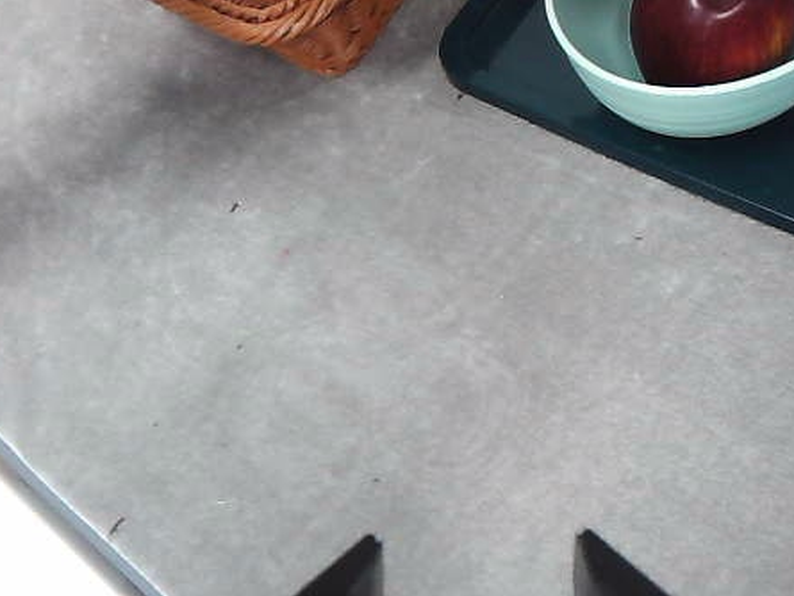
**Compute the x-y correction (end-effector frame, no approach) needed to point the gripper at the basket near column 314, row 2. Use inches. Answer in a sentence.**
The lateral and vertical move bringing the gripper in line with the basket is 2.7 inches left and 3.6 inches up.

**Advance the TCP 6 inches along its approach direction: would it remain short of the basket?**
Yes.

